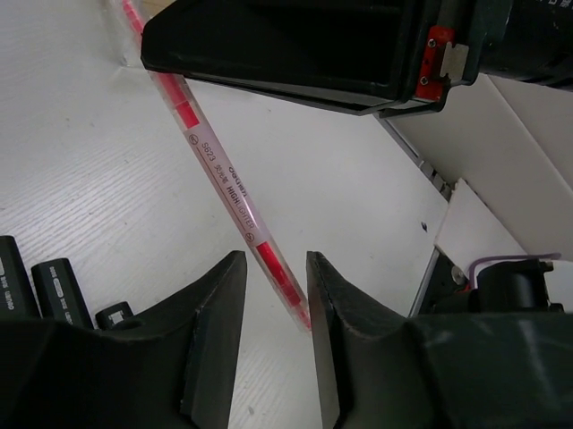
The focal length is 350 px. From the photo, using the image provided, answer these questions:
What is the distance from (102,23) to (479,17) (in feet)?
1.278

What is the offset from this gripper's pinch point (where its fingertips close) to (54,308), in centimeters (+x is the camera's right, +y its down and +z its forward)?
(-15.7, 4.6, 9.1)

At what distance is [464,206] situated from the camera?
2.009 feet

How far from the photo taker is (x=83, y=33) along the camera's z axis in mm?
343

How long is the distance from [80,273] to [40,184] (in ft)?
0.259

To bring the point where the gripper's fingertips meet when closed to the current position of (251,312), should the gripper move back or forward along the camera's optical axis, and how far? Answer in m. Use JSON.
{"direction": "forward", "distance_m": 0.184}

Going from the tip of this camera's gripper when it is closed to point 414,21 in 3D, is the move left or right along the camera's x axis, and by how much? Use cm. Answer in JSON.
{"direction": "right", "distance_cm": 4.2}

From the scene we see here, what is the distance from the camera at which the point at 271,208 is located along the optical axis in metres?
0.390

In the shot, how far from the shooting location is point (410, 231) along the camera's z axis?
1.676 feet

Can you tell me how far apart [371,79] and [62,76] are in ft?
1.069

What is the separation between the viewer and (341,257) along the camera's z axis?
0.420m

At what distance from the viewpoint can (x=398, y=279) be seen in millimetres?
460

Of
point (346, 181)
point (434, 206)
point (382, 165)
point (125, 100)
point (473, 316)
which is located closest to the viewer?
point (473, 316)

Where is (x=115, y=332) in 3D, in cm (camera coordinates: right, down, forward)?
(-3.0, 2.0, 6.0)

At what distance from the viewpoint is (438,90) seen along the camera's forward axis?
0.103 metres

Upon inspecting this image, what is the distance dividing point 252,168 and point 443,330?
1.226 feet

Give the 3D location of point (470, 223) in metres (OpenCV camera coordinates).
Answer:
(0.314, 0.007, 0.602)

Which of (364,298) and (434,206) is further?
(434,206)

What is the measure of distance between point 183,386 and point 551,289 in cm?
38.5

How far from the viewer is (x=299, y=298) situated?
139 mm

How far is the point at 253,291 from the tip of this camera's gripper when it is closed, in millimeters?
202

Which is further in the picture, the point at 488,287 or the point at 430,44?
the point at 488,287

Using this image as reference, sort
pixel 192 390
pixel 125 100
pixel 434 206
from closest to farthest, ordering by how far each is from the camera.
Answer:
pixel 192 390 < pixel 125 100 < pixel 434 206

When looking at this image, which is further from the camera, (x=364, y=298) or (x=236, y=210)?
(x=236, y=210)

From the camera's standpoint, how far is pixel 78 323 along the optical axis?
24.4cm

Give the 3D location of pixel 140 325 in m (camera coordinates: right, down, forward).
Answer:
(-0.030, 0.022, 0.071)

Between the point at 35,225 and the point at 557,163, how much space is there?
0.681m
